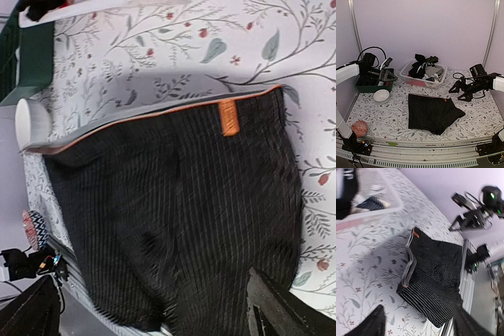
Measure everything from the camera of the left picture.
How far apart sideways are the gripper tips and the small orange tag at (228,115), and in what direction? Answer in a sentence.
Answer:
The lateral move that lines the hand up with the small orange tag at (228,115) is 0.061 m to the right.
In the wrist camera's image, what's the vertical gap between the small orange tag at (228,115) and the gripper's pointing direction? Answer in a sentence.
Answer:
In the end effector frame, the vertical misalignment between the approach axis and the small orange tag at (228,115) is 0.048 m up.
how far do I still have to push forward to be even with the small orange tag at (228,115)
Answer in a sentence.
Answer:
The approach depth from the fingertips to the small orange tag at (228,115) is about 0.114 m.
